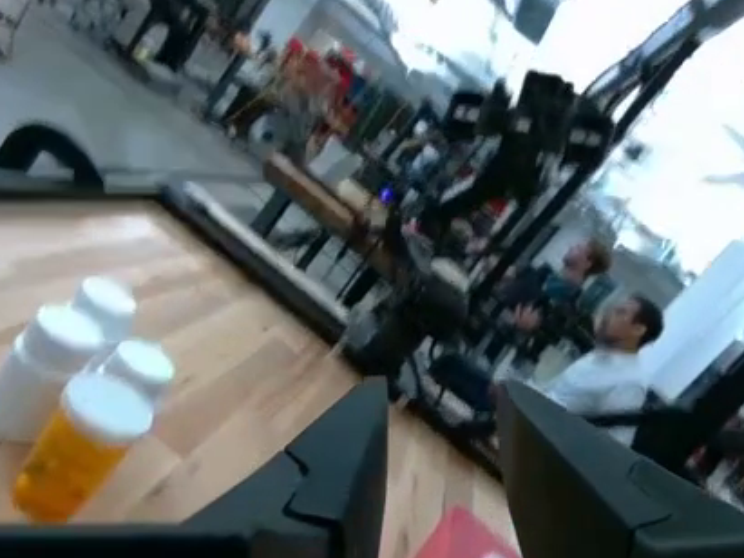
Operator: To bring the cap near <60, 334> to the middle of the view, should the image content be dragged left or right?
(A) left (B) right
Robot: B
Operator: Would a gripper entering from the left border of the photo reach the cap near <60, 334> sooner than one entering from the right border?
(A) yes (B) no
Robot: A
